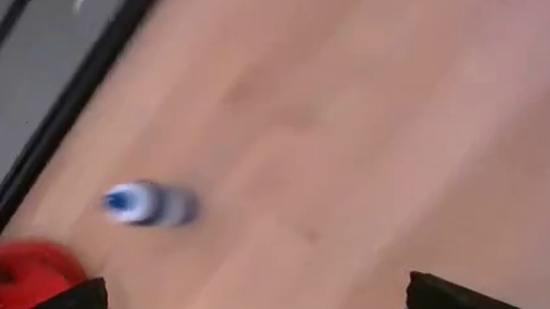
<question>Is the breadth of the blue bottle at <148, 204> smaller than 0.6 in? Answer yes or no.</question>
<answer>no</answer>
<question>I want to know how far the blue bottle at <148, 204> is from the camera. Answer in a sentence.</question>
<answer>The z-distance from the camera to the blue bottle at <148, 204> is 311 mm.</answer>
